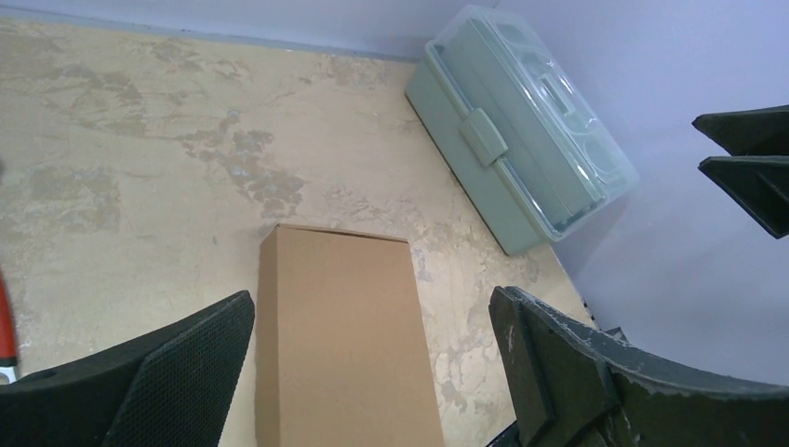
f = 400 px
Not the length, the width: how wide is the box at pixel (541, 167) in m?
0.262
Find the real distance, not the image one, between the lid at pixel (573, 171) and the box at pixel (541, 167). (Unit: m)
0.053
